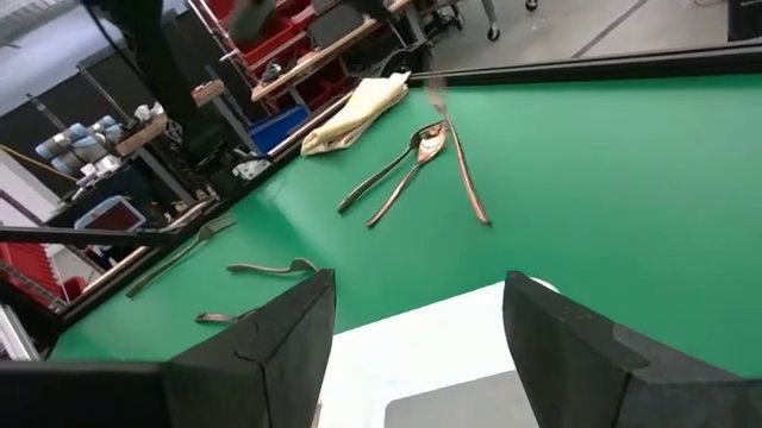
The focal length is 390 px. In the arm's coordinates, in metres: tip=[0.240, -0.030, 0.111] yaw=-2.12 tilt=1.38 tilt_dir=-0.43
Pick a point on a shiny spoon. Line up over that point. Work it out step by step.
Shiny spoon: pixel (419, 134)
Spot straight below the gripper: below the image
Error right in the image ≈ -0.026 m
Error up in the image ≈ 0.378 m
Image right, in the arm's axes = (cos(yaw), sin(yaw)) = (cos(-2.12), sin(-2.12)) = (-0.522, -0.853)
Image up, in the arm's axes = (-sin(yaw), cos(yaw)) = (0.853, -0.522)
Move = error right · image right + error up · image up = -0.026 · (-0.522, -0.853) + 0.378 · (0.853, -0.522) = (0.336, -0.175) m
Goal = tip + move = (0.240, -0.030) + (0.336, -0.175) = (0.576, -0.205) m
Distance to move = √(0.336² + (-0.175)²) = 0.379 m
Lined up already (within 0.02 m)? 0.379 ≥ 0.02, so no
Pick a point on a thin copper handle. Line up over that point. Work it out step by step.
Thin copper handle: pixel (413, 170)
Spot straight below the gripper: below the image
Error right in the image ≈ -0.046 m
Error up in the image ≈ 0.319 m
Image right, in the arm's axes = (cos(yaw), sin(yaw)) = (cos(-2.12), sin(-2.12)) = (-0.522, -0.853)
Image up, in the arm's axes = (-sin(yaw), cos(yaw)) = (0.853, -0.522)
Move = error right · image right + error up · image up = -0.046 · (-0.522, -0.853) + 0.319 · (0.853, -0.522) = (0.296, -0.127) m
Goal = tip + move = (0.240, -0.030) + (0.296, -0.127) = (0.536, -0.157) m
Distance to move = √(0.296² + (-0.127)²) = 0.322 m
Lined up already (within 0.02 m)? 0.322 ≥ 0.02, so no
